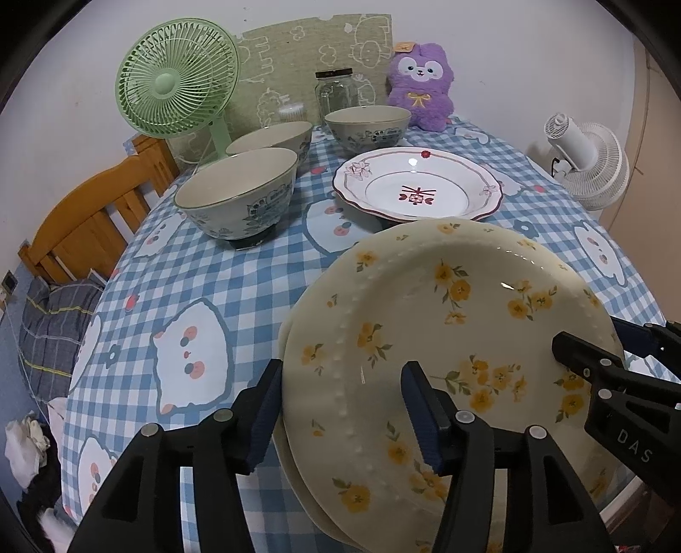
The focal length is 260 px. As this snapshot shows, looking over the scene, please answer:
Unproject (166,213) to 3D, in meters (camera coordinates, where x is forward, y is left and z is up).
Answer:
(0.350, 0.297, 0.141)

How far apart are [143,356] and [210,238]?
157 millimetres

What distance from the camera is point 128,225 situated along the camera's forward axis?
0.558 metres

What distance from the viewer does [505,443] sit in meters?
0.063

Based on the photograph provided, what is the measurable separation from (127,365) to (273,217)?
0.663 feet

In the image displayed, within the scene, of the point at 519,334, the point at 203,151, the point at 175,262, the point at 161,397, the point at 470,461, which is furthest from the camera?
the point at 203,151

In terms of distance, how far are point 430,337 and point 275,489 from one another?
0.420 ft

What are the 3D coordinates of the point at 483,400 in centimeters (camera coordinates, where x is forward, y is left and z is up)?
(12.3, -7.8, -5.7)

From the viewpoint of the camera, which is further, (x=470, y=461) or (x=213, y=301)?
(x=213, y=301)

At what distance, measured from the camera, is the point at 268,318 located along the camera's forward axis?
19.4cm

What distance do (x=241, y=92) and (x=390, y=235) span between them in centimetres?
54.3

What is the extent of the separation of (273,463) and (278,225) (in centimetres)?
22.7

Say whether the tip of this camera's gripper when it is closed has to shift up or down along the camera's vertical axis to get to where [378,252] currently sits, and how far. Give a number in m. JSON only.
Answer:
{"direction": "up", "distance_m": 0.061}

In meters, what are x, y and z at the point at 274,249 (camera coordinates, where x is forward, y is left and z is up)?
(0.244, 0.066, 0.046)

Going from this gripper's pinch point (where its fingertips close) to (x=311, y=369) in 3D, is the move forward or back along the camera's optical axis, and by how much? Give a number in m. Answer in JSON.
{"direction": "back", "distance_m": 0.021}

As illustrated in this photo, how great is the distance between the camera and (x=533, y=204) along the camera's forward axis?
0.821 ft

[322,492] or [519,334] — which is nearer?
[322,492]

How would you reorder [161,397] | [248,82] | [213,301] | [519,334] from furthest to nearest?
[248,82]
[213,301]
[161,397]
[519,334]

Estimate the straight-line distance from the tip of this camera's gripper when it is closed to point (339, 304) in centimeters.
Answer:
3.1

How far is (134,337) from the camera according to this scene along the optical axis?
7.85 inches

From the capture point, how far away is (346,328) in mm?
123

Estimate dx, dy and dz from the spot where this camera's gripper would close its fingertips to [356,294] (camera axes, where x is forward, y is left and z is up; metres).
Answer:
(0.004, -0.007, 0.037)

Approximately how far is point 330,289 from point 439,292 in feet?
0.223

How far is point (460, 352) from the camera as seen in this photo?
140mm

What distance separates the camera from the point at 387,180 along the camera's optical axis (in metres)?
0.289

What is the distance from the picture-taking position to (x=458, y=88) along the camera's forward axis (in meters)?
0.443

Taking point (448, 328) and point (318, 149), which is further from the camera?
point (318, 149)
